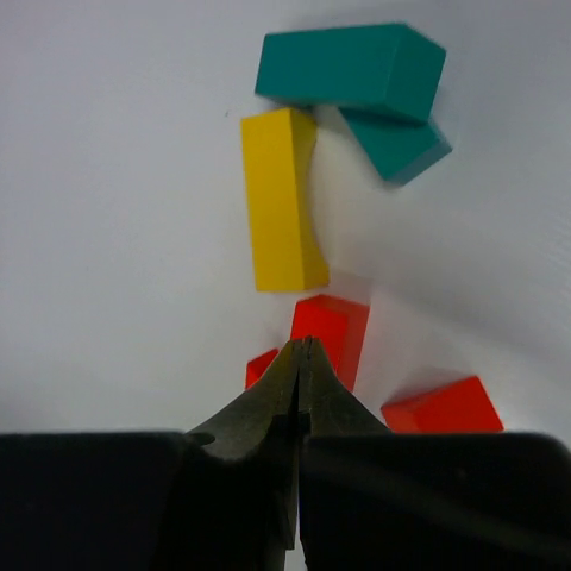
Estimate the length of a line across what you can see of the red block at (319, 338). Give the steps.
Actual span ≈ 3.2 cm
Endpoints: (292, 333), (361, 347)
Span in pixels = √((361 − 292)² + (347 − 333)²) = 70 px
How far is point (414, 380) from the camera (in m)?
0.204
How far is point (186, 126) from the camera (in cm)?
24.3
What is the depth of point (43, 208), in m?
0.307
